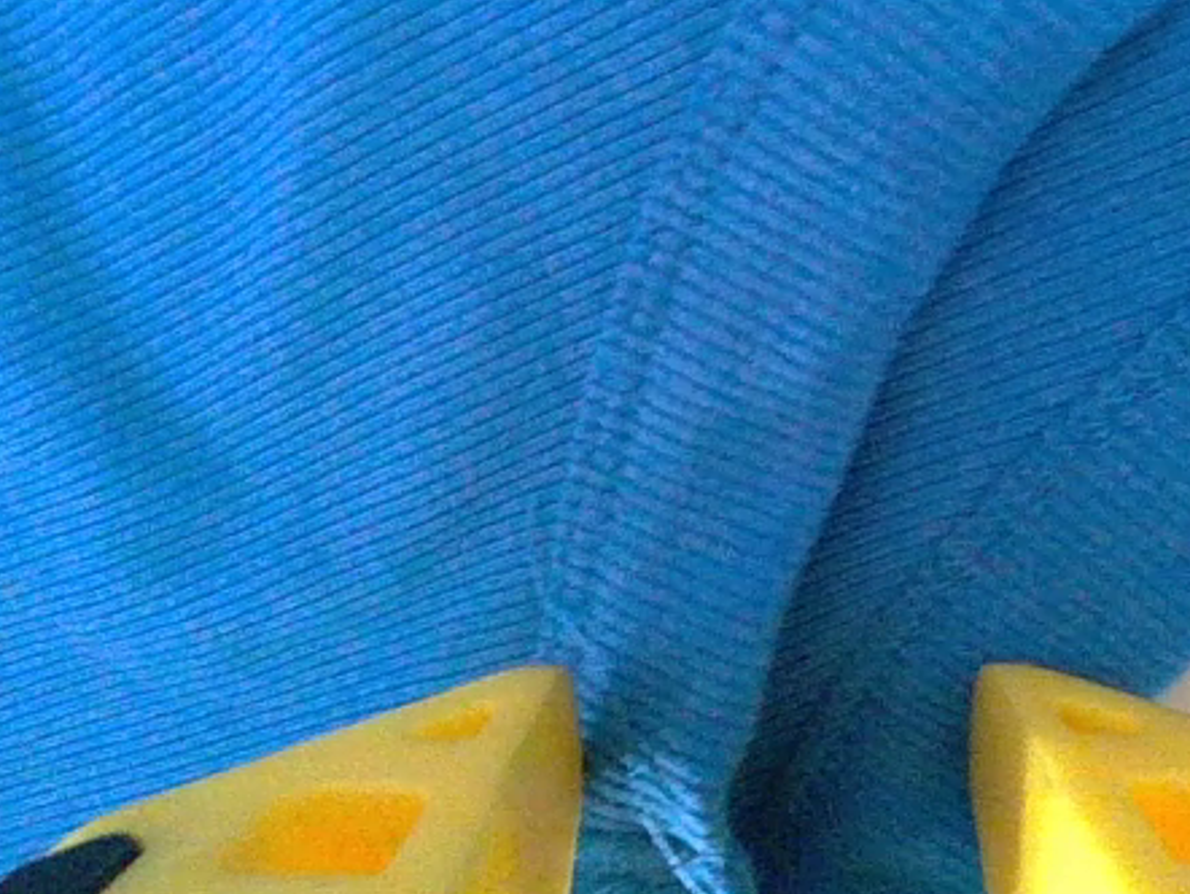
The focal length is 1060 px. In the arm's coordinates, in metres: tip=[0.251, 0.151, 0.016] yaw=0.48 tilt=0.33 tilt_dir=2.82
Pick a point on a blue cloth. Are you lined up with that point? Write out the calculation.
Blue cloth: at (776, 200)
Going straight down, the gripper lands at: (771, 723)
Error right in the image: about 0.002 m
Error up in the image: about 0.046 m
Image right, in the arm's axes = (cos(yaw), sin(yaw)) = (cos(0.48), sin(0.48)) = (0.887, 0.462)
Image up, in the arm's axes = (-sin(yaw), cos(yaw)) = (-0.462, 0.887)
Move = error right * image right + error up * image up = 0.002 * (0.887, 0.462) + 0.046 * (-0.462, 0.887) = (-0.019, 0.042) m
Target = tip + move = (0.251, 0.151) + (-0.019, 0.042) = (0.232, 0.193) m
Distance to move = sqrt((-0.019)^2 + 0.042^2) = 0.046 m
Lined up (within 0.02 m)? 0.046 >= 0.02, so no
